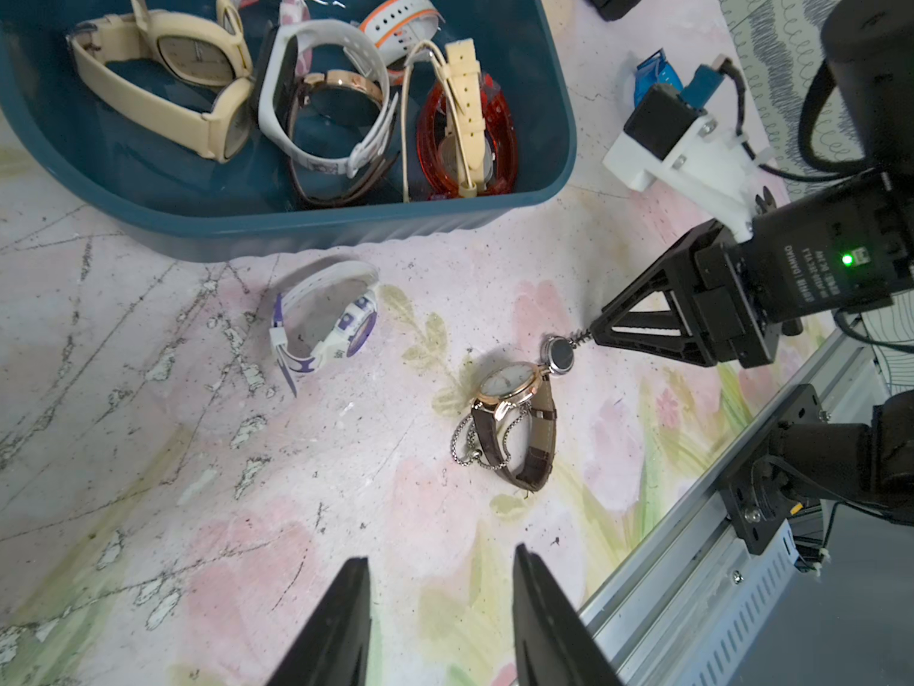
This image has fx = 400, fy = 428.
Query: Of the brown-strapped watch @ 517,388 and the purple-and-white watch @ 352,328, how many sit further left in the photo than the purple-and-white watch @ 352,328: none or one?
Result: none
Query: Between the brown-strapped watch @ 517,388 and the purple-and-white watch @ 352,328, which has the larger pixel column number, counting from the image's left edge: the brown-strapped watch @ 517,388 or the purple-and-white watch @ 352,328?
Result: the brown-strapped watch
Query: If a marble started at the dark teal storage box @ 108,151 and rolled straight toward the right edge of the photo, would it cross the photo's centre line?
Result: yes
